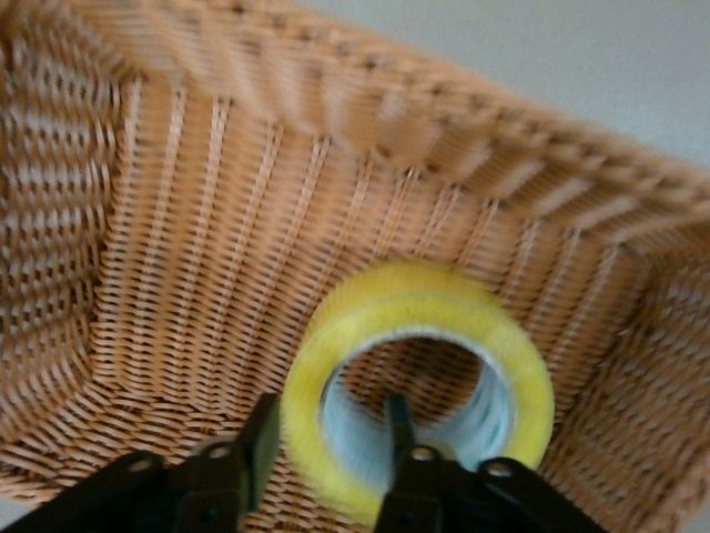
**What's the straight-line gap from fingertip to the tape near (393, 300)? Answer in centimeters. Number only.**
5.6

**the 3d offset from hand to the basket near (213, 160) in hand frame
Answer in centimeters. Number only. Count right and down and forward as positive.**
-6.1, -11.2, 5.6

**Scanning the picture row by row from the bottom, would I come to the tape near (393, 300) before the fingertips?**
no

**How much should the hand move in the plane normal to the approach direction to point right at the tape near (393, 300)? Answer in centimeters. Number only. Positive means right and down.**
2.4, -5.1

